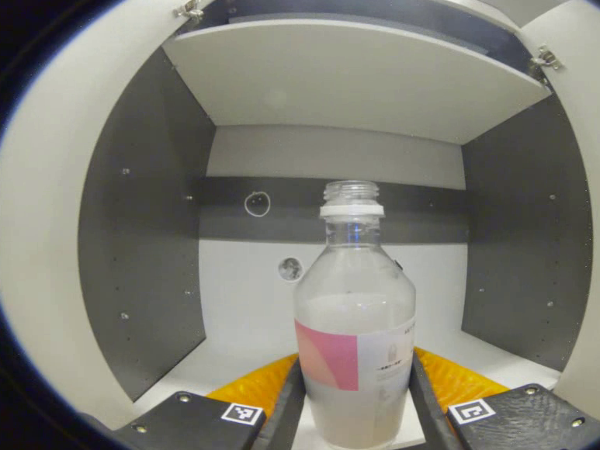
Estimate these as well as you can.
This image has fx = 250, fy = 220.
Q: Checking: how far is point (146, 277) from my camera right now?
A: Estimated at 25.9 cm.
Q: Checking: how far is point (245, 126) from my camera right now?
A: Estimated at 44.5 cm.
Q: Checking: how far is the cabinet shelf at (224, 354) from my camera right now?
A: Estimated at 36.5 cm.
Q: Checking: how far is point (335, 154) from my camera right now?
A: Estimated at 43.7 cm.
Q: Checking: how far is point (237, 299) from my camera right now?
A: Estimated at 41.1 cm.
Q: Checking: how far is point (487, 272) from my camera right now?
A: Estimated at 35.5 cm.
